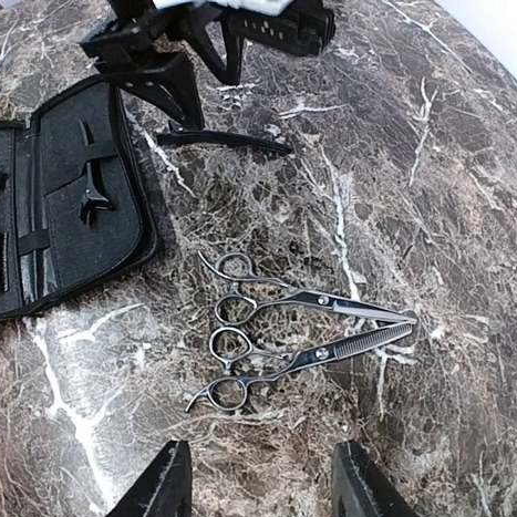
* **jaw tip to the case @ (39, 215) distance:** 28.1 centimeters
